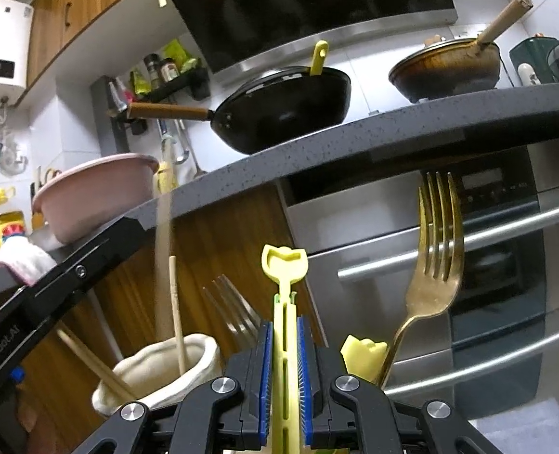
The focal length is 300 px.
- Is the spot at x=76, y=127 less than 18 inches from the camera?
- No
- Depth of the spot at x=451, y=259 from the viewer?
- ~4.1 inches
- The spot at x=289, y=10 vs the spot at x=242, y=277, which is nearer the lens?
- The spot at x=242, y=277
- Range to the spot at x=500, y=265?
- ~14.0 inches
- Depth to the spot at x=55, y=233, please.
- ~19.8 inches
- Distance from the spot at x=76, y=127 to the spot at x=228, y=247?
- ~39.4 inches
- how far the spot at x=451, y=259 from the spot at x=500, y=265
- ~14.5 inches
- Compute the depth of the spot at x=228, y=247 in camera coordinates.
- ~18.0 inches
